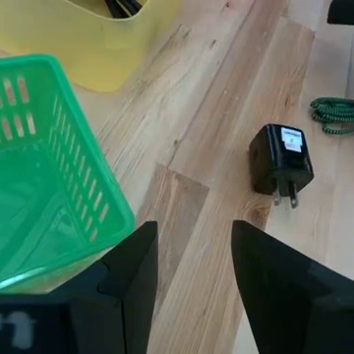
[request] The black charger at <282, 162>: nearer than 5 cm to the end effector's fingertips?
[reply] No
